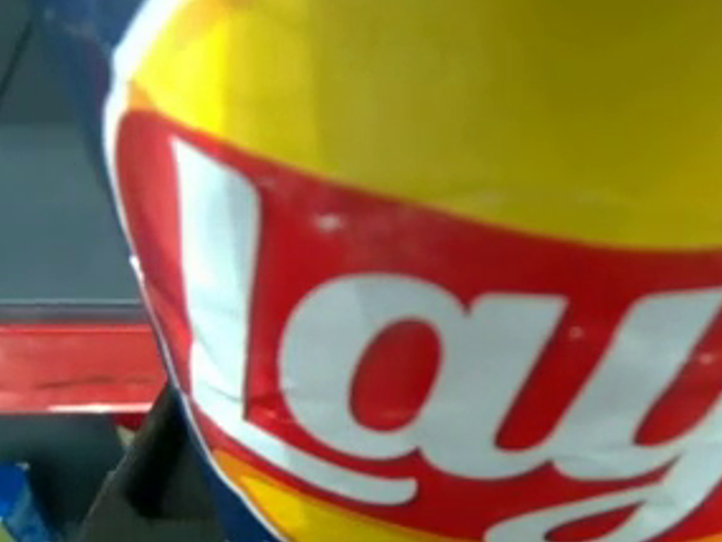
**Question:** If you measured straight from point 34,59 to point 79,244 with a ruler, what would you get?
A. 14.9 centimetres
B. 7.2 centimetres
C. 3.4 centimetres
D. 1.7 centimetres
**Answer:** A.

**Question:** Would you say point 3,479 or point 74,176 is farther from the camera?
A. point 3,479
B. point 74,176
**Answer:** A.

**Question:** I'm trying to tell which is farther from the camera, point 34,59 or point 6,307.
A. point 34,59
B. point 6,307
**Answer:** A.

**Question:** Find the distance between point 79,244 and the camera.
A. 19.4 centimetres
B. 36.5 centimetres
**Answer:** B.

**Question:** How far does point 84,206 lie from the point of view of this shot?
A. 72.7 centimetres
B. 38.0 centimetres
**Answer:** B.

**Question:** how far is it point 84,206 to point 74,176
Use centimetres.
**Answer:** 2.2 centimetres

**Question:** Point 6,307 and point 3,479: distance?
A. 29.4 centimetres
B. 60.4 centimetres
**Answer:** A.

